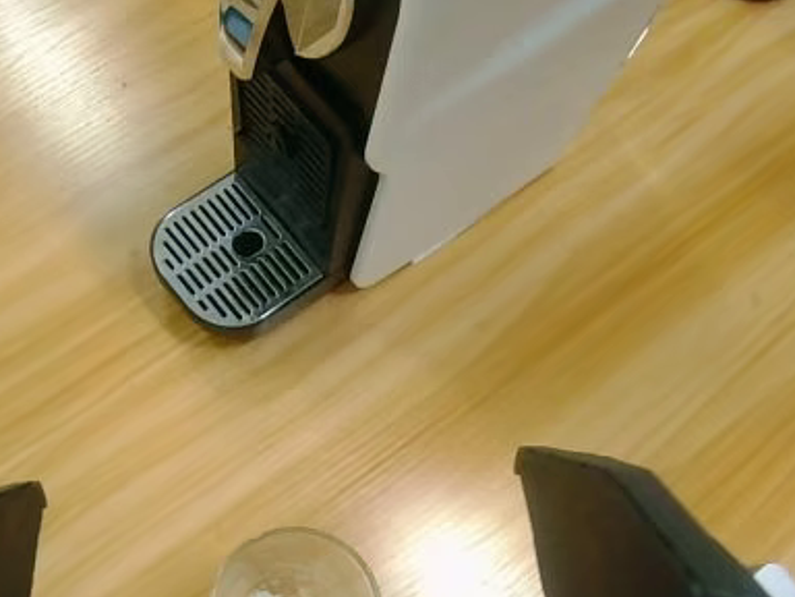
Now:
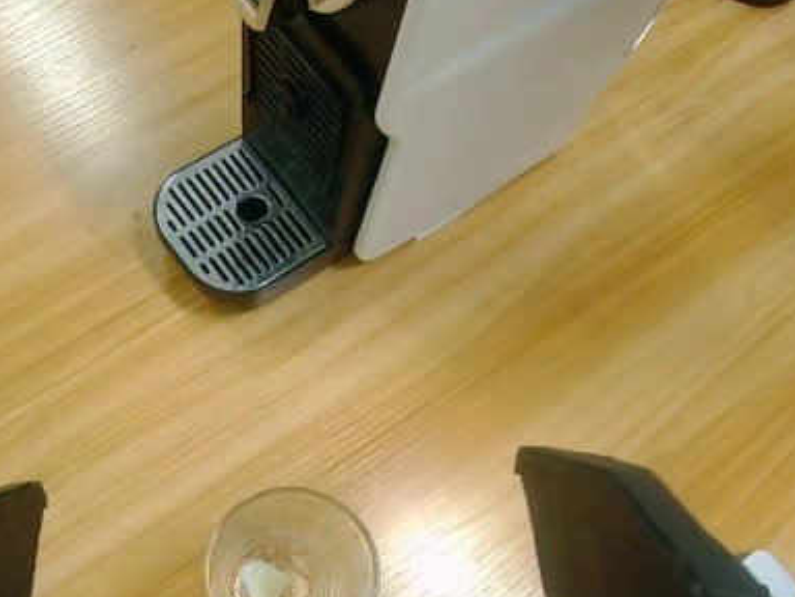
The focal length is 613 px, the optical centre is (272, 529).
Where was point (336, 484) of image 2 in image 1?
[339, 512]
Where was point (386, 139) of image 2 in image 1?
[376, 176]
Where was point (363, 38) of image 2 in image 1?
[350, 80]
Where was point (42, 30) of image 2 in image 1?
[35, 72]
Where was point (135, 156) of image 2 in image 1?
[131, 194]
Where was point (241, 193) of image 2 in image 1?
[236, 228]
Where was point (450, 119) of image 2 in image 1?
[439, 151]
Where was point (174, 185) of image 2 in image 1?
[170, 223]
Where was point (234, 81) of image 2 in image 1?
[226, 115]
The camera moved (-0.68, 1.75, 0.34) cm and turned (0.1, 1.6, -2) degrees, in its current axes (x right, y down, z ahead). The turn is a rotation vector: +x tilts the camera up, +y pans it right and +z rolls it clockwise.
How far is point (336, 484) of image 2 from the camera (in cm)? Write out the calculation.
Match in image 1: (339, 512)
Lens distortion: small
Corrected for the turn = (339, 512) rotated by (-0.1, -1.6, 2) degrees = (322, 515)
Shift in y = 515 − 484 = 31 px
Pixels from centre = 515 − 529 = -14 px
Depth = (focal length × move down − pixels from centre × move ahead) ÷ shift = (613 × 1.75 − (-14) × 0.34) ÷ 31 = (1072.75 − (-4.76)) ÷ 31 = 1077.51 ÷ 31 = 34.8 cm
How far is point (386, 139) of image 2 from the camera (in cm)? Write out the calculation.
Match in image 1: (376, 176)
Lens distortion: small
Corrected for the turn = (376, 176) rotated by (-0.1, -1.6, 2) degrees = (371, 183)
Shift in y = 183 − 139 = 44 px
Pixels from centre = 183 − 529 = -346 px
Depth = (focal length × move down − pixels from centre × move ahead) ÷ shift = (613 × 1.75 − (-346) × 0.34) ÷ 44 = (1072.75 − (-117.64)) ÷ 44 = 1190.39 ÷ 44 = 27.1 cm
